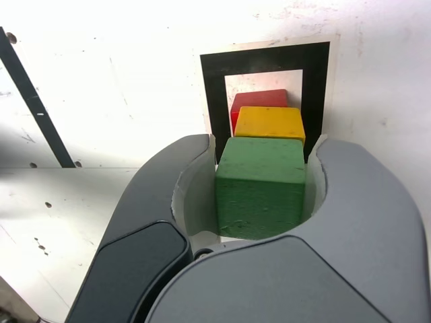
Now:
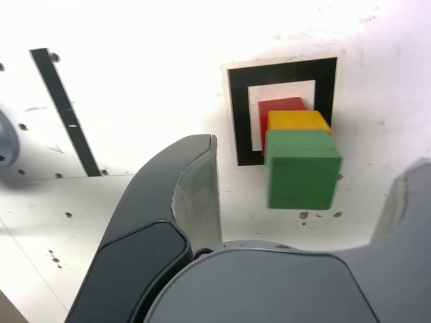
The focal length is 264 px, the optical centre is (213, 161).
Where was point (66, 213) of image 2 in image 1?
[45, 203]
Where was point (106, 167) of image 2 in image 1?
[80, 159]
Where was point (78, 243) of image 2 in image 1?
[61, 233]
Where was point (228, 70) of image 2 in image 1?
[201, 56]
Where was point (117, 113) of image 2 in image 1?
[84, 102]
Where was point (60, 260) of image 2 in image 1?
[46, 247]
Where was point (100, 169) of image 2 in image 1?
[74, 161]
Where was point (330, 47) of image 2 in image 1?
[321, 29]
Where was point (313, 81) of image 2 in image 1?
[300, 71]
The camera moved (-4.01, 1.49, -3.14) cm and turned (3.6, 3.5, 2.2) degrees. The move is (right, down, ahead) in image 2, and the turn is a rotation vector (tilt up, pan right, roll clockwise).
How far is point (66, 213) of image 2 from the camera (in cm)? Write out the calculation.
Match in image 1: (45, 203)
Lens distortion: small
With the camera's turn undone = (45, 203) rotated by (-3.6, -3.5, -2.2) degrees = (21, 230)
Disparity in x = 21 - 66 = -45 px
Pixels from centre = 21 - 213 = -192 px
Depth = (focal length * move right - pixels from centre * move ahead) / disparity = (264 * (-4.01) - (-192) * (-3.14)) / (-45) = (-1058.64 - 602.88) / (-45) = -1661.52 / (-45) = 36.9 cm
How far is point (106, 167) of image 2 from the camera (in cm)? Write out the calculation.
Match in image 1: (80, 159)
Lens distortion: small
With the camera's turn undone = (80, 159) rotated by (-3.6, -3.5, -2.2) degrees = (59, 181)
Disparity in x = 59 - 106 = -47 px
Pixels from centre = 59 - 213 = -154 px
Depth = (focal length * move right - pixels from centre * move ahead) / disparity = (264 * (-4.01) - (-154) * (-3.14)) / (-47) = (-1058.64 - 483.56) / (-47) = -1542.2 / (-47) = 32.8 cm
